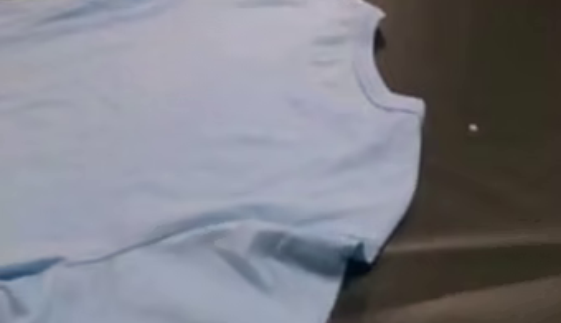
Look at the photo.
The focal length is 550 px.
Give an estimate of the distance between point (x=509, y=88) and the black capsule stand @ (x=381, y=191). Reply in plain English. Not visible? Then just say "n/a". n/a
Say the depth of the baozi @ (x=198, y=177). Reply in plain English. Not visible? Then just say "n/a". n/a
